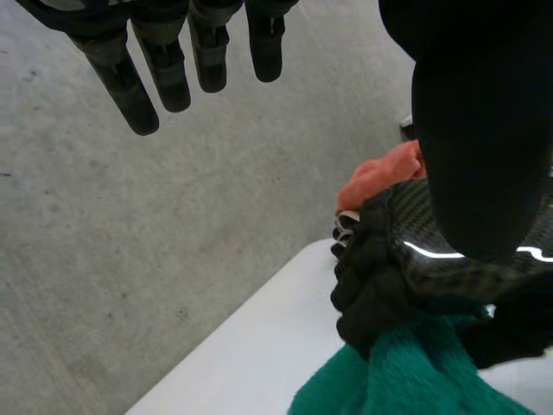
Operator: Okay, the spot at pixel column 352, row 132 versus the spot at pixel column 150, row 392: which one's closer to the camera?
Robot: the spot at pixel column 150, row 392
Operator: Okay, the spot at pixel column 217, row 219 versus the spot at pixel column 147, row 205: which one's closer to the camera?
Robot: the spot at pixel column 147, row 205
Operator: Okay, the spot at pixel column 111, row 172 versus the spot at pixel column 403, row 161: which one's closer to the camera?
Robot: the spot at pixel column 403, row 161
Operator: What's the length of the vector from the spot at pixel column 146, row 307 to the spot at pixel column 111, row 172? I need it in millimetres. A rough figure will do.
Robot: 259 mm
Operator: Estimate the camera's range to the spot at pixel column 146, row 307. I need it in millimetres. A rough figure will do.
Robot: 625 mm
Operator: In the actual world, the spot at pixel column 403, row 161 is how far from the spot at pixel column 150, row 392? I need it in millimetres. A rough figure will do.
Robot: 577 mm
